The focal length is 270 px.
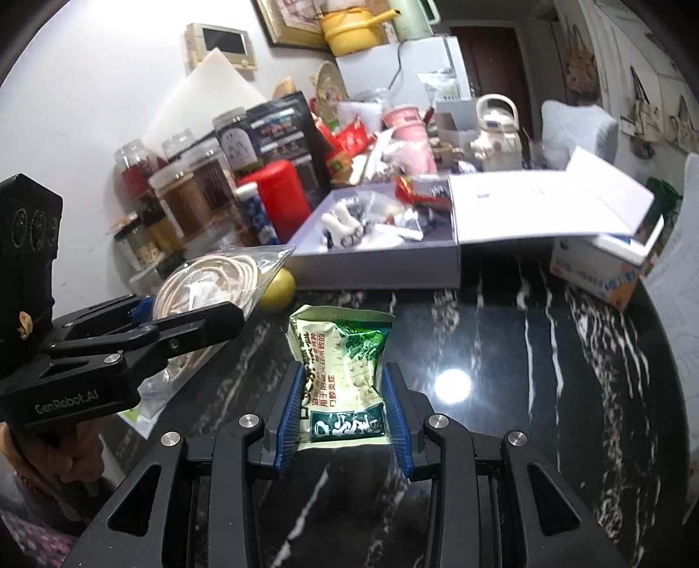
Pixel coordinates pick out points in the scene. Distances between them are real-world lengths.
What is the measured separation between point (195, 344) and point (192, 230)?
0.263m

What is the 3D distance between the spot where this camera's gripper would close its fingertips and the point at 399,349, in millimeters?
134

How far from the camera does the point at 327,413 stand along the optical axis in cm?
10.5

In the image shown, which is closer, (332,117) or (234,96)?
(234,96)

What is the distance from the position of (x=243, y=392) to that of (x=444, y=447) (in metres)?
0.245

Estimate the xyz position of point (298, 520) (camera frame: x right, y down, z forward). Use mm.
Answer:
(-34, 168, 149)

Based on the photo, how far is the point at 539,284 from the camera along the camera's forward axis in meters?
0.254

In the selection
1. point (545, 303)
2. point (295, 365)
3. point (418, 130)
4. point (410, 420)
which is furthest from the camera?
point (418, 130)

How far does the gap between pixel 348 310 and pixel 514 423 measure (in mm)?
161

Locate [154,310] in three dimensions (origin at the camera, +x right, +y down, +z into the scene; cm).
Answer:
(-11.7, 0.8, 13.6)

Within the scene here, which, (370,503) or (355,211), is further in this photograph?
(355,211)

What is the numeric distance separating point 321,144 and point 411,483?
1.740 ft

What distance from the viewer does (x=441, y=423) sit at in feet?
0.245

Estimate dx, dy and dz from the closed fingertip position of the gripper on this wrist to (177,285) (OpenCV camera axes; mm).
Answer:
(-102, -44, 11)

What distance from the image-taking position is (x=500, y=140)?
1.359 feet

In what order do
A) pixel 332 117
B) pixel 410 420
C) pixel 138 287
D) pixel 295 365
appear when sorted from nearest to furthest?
1. pixel 410 420
2. pixel 295 365
3. pixel 138 287
4. pixel 332 117

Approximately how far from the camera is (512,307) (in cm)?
24.5

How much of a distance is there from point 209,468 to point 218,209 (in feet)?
1.181

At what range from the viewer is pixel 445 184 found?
1.329 ft

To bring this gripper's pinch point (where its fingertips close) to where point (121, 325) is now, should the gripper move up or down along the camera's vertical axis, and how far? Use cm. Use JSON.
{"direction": "up", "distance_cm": 1.9}

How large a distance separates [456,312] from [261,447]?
24.3 cm

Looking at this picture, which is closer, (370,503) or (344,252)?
(370,503)

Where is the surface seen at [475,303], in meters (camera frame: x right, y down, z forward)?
(0.142, 0.006, 0.265)

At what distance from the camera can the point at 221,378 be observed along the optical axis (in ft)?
0.929

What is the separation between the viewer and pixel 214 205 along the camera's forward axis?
33.6 cm

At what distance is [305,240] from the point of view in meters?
0.403

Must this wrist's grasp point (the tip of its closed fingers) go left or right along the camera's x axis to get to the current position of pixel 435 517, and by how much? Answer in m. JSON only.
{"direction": "right", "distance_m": 0.020}
